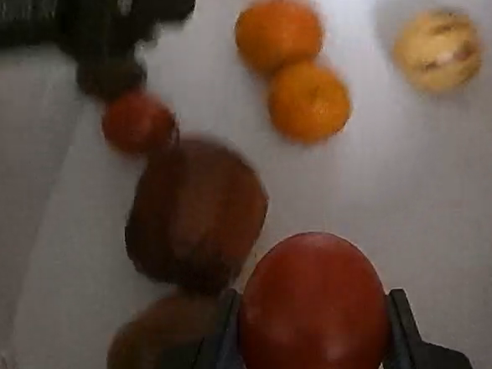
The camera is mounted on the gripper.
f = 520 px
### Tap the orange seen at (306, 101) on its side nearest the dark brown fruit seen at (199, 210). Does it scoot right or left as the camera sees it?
Right

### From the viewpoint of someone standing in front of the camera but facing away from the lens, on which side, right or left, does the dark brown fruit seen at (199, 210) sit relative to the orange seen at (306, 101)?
Left

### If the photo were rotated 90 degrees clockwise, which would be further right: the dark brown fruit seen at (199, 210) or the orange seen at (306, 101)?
The orange

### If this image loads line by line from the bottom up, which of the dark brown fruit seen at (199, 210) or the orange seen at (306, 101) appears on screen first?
The dark brown fruit

